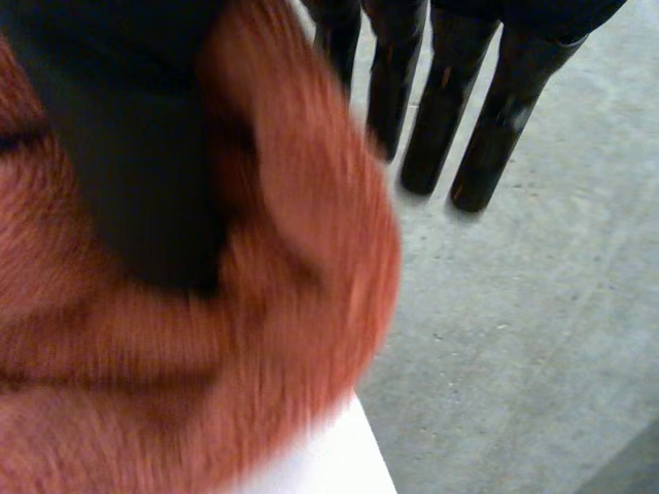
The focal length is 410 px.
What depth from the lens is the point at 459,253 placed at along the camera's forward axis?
1.925ft

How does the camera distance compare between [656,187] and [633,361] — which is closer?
[656,187]

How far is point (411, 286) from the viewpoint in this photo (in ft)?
1.93

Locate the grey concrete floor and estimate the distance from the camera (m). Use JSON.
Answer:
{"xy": [535, 329], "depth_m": 0.667}

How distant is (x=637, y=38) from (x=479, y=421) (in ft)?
2.06

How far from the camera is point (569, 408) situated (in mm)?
752

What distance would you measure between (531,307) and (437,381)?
0.636ft

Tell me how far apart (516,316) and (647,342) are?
0.975ft

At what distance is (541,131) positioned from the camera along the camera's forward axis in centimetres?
54.6

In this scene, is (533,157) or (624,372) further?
(624,372)

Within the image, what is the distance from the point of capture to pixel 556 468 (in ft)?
2.65

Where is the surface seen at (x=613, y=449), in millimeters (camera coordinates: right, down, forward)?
(588, 421, 822)

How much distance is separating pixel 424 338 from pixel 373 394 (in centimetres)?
12.4

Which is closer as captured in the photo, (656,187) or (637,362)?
(656,187)

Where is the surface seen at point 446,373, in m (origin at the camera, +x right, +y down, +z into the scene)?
(0.196, 0.211, 0.660)

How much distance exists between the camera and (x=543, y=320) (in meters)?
0.66

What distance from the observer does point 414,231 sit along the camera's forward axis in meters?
0.56

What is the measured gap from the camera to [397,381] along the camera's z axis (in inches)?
25.41
